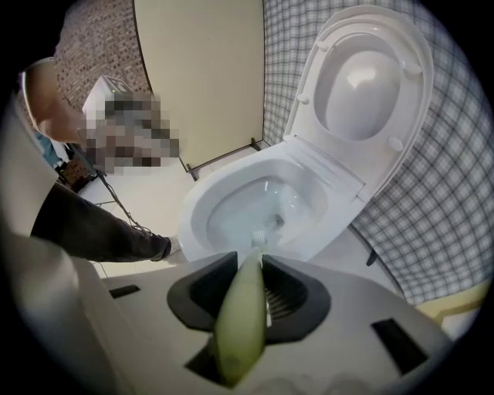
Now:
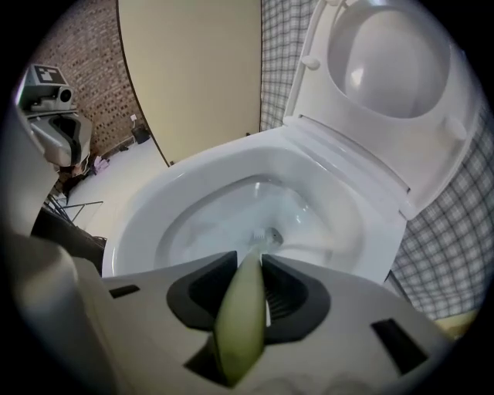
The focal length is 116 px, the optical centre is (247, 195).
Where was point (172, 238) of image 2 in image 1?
[211, 220]
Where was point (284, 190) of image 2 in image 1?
[284, 187]
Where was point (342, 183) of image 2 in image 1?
[319, 181]
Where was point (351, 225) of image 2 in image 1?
[324, 206]
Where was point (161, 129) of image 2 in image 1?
[181, 134]
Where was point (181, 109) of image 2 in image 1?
[196, 119]
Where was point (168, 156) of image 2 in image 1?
[185, 159]
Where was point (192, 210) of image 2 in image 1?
[223, 201]
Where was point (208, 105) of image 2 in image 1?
[219, 115]
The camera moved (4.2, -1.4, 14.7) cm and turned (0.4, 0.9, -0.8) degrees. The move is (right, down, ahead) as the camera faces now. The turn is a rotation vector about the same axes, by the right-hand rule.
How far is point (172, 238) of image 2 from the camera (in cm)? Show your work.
Same point in image 1: (211, 220)
Lens distortion: too large to triangulate
Depth by eye ≈ 22.8 cm
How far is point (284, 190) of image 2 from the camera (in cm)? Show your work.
Same point in image 1: (284, 187)
Lens distortion: small
Corrected for the turn = (284, 187) rotated by (-0.4, -0.9, 0.8) degrees = (282, 188)
Disparity in x = 282 − 284 = -2 px, too small to triangulate
Depth by eye ≈ 32.6 cm
